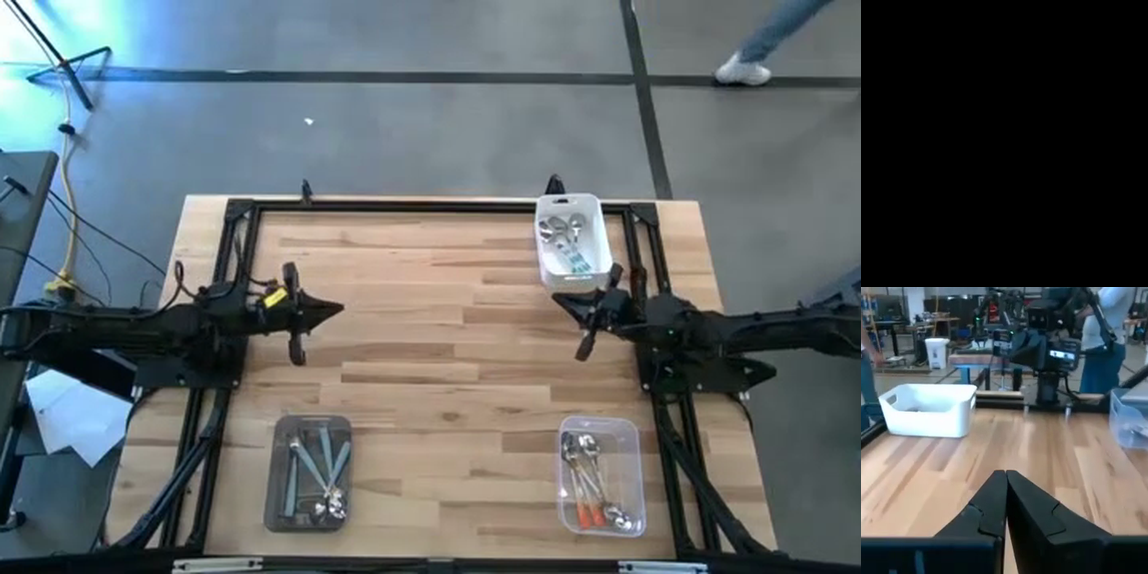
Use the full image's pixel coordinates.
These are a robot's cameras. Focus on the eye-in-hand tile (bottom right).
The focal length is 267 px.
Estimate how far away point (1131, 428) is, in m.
0.494
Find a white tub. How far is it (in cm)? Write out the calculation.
Pixel: (924, 420)
Edge pixels: (882, 410), (971, 410)
Apparent size = 971 - 882 = 89 px
Real size: about 18.8 cm
Depth = focal length * real size / apparent size = 267 * 18.8 / 89 = 56.4 cm
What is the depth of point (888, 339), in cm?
528.5
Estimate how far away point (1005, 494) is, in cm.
8.0
